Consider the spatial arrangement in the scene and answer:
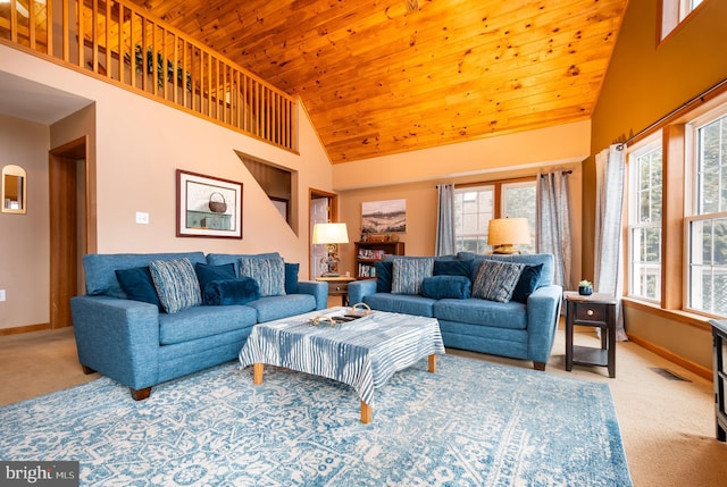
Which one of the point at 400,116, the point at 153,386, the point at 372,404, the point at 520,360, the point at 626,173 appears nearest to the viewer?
the point at 372,404

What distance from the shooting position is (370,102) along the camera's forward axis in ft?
16.4

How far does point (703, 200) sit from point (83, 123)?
5544 millimetres

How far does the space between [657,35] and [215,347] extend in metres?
4.58

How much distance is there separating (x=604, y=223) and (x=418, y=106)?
2.76 metres

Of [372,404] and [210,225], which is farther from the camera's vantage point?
[210,225]

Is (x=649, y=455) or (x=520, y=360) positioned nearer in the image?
(x=649, y=455)

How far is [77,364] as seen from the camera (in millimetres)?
2713

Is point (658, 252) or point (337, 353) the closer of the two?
point (337, 353)

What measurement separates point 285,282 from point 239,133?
2.16 metres

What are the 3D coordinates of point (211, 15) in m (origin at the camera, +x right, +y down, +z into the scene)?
(-2.01, -3.02, 4.47)

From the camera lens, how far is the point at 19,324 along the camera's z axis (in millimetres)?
3658

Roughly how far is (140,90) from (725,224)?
519cm

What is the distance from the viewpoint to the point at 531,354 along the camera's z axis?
2623 millimetres

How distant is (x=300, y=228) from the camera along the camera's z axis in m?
5.44

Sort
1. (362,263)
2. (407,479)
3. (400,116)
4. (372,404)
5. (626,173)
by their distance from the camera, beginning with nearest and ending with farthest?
(407,479) → (372,404) → (626,173) → (400,116) → (362,263)

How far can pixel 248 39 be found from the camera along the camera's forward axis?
4664mm

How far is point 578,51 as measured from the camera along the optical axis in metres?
3.73

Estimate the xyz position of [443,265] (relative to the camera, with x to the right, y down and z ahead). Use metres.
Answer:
(0.86, 0.23, 3.64)

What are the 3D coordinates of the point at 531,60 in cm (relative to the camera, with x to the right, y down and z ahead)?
(193, -211, 390)

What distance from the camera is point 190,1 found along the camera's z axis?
4.33m

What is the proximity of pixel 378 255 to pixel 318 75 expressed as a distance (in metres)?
2.95

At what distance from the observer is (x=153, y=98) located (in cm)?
353
